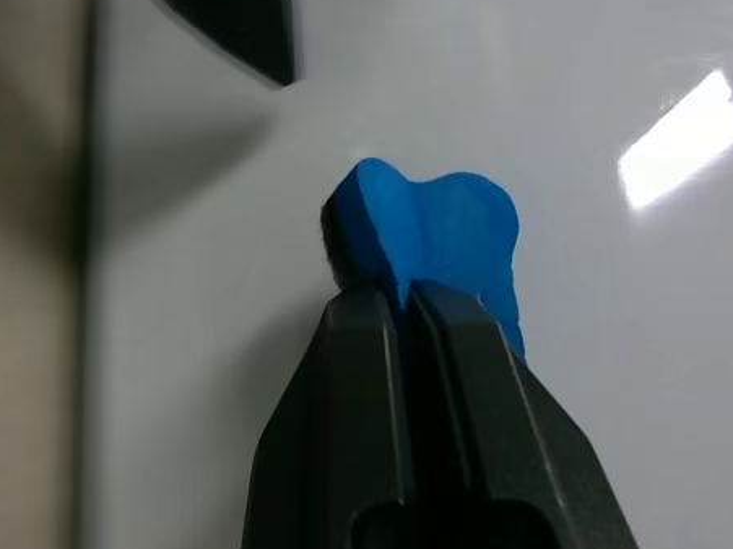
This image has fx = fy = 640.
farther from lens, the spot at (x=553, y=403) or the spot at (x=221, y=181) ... spot at (x=221, y=181)
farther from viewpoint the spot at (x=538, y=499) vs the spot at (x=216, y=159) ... spot at (x=216, y=159)
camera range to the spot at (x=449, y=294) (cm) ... 8.7
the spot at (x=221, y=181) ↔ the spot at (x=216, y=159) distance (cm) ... 0.6
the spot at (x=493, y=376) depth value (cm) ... 7.1
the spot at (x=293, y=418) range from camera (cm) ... 7.1
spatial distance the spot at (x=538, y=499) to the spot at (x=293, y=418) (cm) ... 2.6
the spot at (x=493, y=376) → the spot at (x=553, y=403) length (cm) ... 0.7
